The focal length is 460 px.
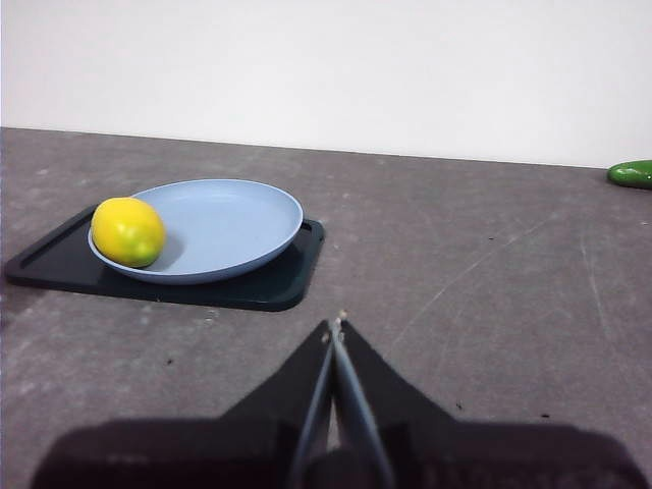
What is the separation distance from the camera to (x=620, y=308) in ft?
1.294

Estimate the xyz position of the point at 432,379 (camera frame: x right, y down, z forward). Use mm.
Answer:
(67, 93, 315)

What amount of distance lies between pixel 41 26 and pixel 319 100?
473mm

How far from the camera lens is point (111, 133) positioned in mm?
822

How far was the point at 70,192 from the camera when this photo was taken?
58.3cm

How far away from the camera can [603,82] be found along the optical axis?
2.239 ft

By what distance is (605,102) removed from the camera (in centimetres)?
69.4

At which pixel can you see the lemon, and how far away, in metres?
[127,231], 0.390 metres

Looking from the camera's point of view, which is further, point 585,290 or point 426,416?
point 585,290

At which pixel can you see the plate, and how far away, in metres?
(229, 229), 0.480 metres

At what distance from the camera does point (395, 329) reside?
361 mm

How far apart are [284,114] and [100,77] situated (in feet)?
1.046

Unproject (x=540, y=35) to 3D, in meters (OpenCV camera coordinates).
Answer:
(0.298, -0.301, 0.668)

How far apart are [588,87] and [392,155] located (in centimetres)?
30.5

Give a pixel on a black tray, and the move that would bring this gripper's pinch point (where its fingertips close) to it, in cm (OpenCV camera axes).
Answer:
(276,284), offset (-5.0, 1.1, 26.7)

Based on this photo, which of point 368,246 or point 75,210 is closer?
point 368,246

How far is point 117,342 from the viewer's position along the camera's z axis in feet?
1.110

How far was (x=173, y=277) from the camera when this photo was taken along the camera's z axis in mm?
373

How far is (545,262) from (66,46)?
79.9 centimetres

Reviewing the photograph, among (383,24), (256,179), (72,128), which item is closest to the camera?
(256,179)
